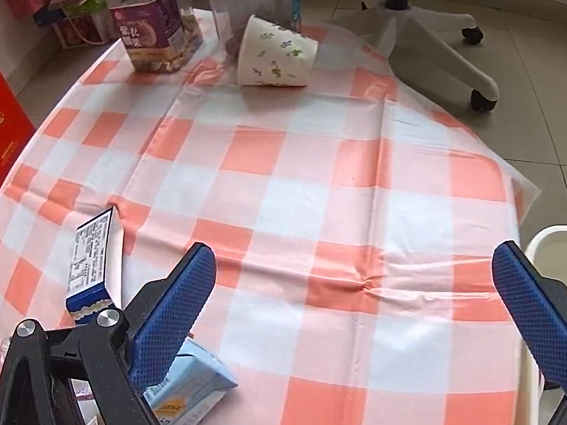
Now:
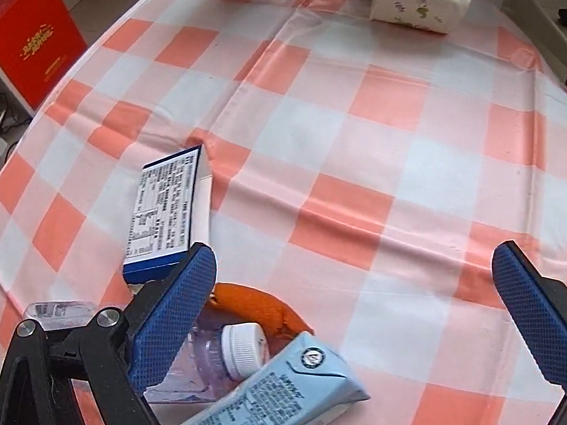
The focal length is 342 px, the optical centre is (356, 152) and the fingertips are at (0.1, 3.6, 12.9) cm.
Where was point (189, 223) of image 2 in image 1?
[104, 263]
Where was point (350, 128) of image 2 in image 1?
[221, 180]
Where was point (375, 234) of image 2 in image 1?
[239, 260]
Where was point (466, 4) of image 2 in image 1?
[312, 57]
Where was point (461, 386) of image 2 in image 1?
[321, 379]
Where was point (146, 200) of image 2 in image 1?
[79, 252]
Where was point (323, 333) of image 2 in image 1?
[205, 339]
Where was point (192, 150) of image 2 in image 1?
[106, 211]
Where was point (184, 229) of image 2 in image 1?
[101, 267]
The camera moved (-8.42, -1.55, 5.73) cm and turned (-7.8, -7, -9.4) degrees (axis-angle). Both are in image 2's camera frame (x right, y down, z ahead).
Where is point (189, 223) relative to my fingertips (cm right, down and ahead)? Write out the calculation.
In image 1: (104, 263)
Lens distortion: too large to triangulate
Estimated depth ≈ 17.9 cm
Right of the camera ≈ -9.7 cm
Down from the camera ≈ 4.1 cm
From the fingertips = (right, down, depth) - fingertips = (-9.7, 4.1, 17.9) - (0.1, 3.6, 12.9) = (-9.8, 0.5, 5.0) cm
Is that point where the fingertips would close? no
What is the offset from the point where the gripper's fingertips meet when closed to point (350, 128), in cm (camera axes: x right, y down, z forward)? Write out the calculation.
In image 1: (221, 180)
Lens distortion: too large to triangulate
Estimated depth ≈ 25.9 cm
Right of the camera = (x - centre x) * depth / focal length = (350 - 356) * 25.9 / 342 = -0.5 cm
Down from the camera = (y - centre y) * depth / focal length = (128 - 152) * 25.9 / 342 = -1.8 cm
From the fingertips = (right, down, depth) - fingertips = (-0.5, -1.8, 25.9) - (0.1, 3.6, 12.9) = (-0.6, -5.4, 13.0) cm
Is that point where the fingertips would close? no
